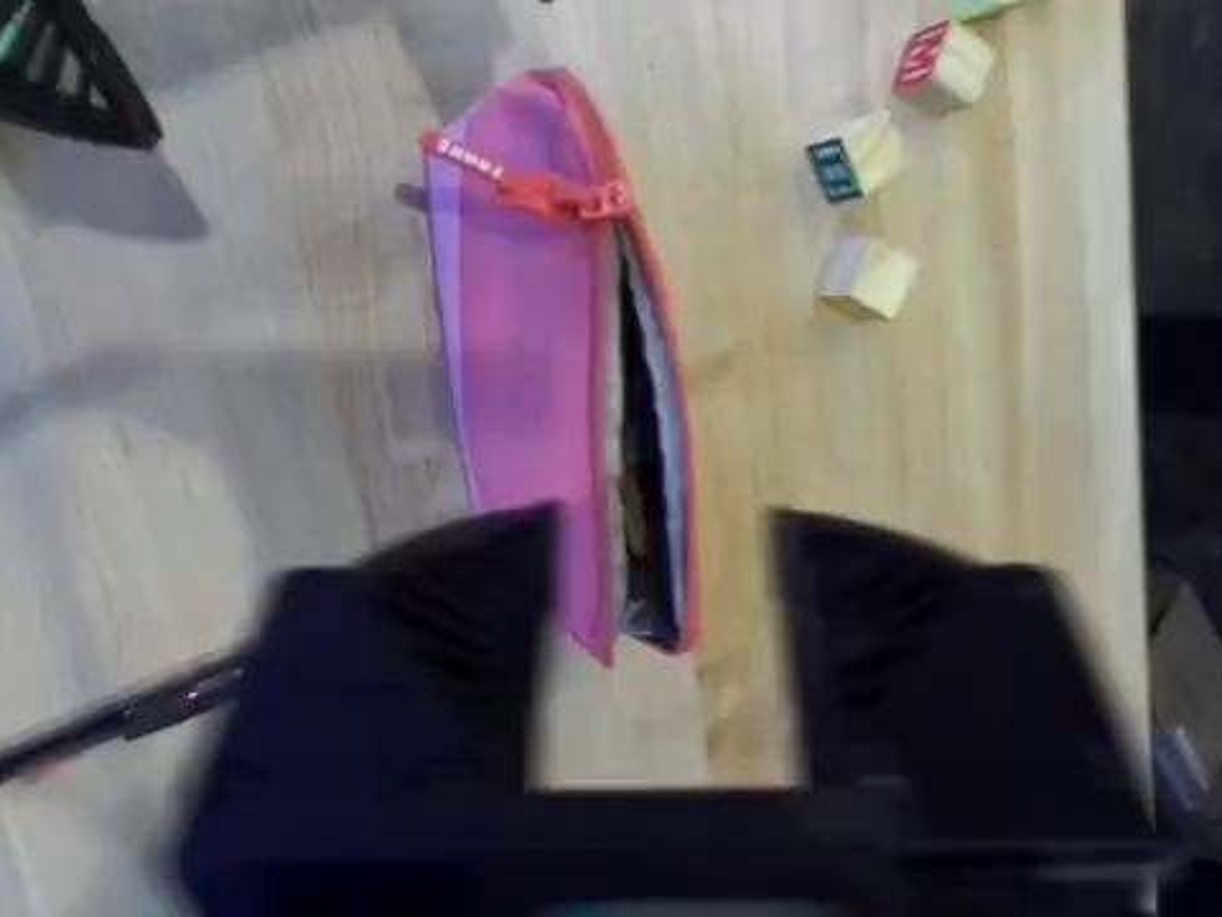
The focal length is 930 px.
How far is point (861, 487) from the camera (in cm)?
48.5
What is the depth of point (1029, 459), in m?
0.53
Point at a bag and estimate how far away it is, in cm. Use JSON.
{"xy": [553, 294], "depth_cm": 32.2}
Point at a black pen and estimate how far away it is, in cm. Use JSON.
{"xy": [184, 696], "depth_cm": 35.7}
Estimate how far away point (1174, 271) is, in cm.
181.6
